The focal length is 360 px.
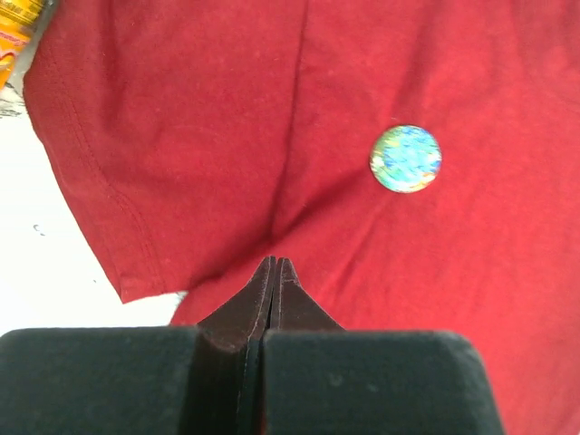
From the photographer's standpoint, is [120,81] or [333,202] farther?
[333,202]

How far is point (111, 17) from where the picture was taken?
17.3 cm

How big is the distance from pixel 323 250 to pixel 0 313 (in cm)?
20.6

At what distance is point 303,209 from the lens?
232 mm

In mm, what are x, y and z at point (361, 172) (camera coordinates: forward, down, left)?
(236, -33, -46)

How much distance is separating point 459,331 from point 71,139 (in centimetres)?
32.7

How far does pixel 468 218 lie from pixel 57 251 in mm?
284

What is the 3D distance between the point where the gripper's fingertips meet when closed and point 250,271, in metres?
0.088

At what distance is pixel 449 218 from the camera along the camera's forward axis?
268 millimetres

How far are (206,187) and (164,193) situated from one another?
0.081 ft

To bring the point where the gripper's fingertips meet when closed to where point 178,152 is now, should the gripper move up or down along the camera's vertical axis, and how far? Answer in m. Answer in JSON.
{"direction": "up", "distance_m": 0.059}

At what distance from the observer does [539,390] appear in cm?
37.3

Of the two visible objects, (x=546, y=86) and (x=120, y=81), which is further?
(x=546, y=86)

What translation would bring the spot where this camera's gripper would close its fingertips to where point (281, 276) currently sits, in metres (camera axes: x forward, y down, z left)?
(-0.031, 0.000, -0.003)

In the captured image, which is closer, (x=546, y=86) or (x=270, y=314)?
(x=270, y=314)

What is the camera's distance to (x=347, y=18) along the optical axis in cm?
20.3

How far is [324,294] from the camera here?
0.863ft

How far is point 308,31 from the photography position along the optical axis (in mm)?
200

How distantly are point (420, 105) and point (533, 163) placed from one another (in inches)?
4.45

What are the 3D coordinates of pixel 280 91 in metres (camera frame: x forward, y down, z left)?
(0.209, -0.077, 0.007)

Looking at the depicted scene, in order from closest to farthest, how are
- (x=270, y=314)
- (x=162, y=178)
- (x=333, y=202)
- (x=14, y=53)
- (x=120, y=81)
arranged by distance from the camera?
(x=270, y=314) → (x=14, y=53) → (x=120, y=81) → (x=162, y=178) → (x=333, y=202)

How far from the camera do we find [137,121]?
19.4 cm

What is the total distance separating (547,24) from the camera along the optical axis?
235 millimetres

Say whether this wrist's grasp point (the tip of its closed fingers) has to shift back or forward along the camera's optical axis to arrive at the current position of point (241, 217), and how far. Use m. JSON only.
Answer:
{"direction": "forward", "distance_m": 0.078}

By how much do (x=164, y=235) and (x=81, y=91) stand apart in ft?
0.295

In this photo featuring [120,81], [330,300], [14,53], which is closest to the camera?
[14,53]

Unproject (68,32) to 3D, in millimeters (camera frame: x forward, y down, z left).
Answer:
(167, -90, 107)
